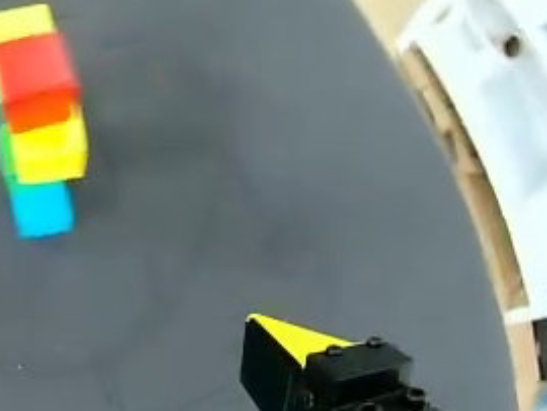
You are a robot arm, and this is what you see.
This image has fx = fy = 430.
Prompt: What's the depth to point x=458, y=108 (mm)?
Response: 1420 mm

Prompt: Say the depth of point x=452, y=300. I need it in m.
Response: 0.342 m

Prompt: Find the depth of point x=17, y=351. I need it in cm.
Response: 20.4 cm

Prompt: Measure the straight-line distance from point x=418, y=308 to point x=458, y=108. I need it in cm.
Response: 129.8 cm

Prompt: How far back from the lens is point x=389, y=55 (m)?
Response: 0.410 m

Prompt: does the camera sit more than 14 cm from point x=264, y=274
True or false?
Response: True

